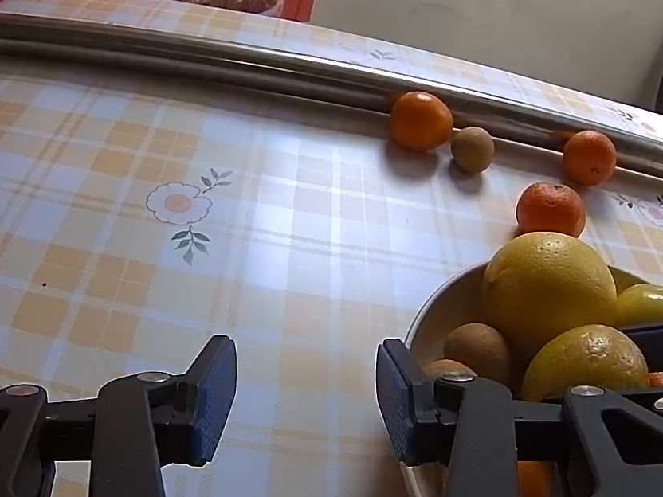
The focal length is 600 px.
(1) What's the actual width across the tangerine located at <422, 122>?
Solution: 3.9 cm.
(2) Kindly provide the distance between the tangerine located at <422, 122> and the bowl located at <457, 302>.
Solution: 14.3 cm.
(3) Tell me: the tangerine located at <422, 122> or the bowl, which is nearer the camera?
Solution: The bowl.
